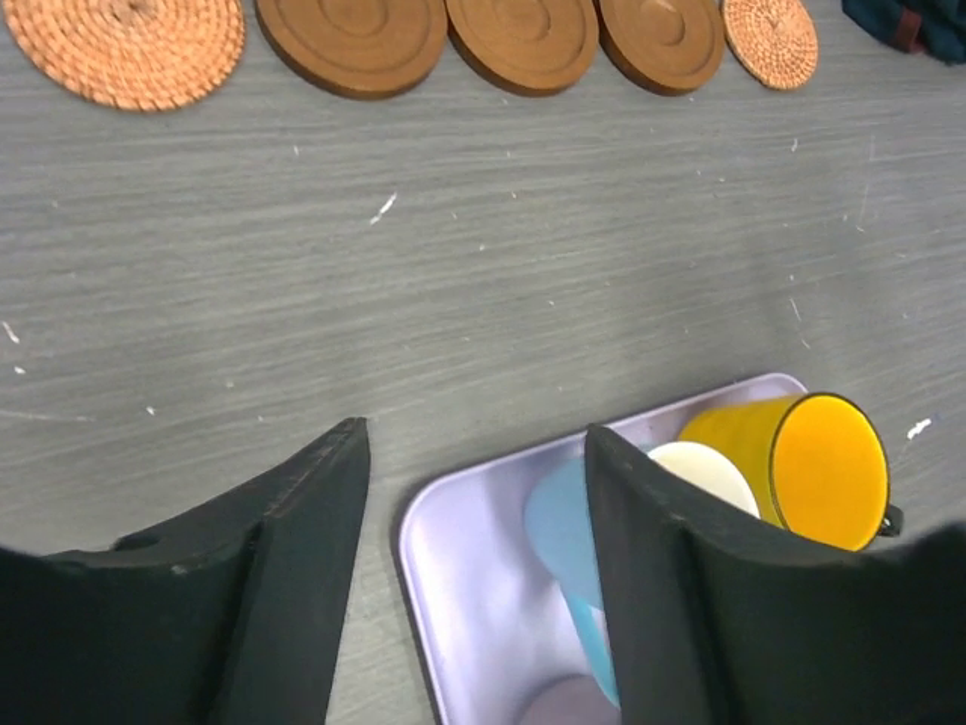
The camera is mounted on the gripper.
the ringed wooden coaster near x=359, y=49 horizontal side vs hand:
left
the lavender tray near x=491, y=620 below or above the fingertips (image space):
below
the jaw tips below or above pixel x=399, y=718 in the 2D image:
above
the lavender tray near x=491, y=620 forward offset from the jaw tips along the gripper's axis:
1.4 cm
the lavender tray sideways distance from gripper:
0.6 cm to the right
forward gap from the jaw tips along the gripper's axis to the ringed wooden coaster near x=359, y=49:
26.8 cm
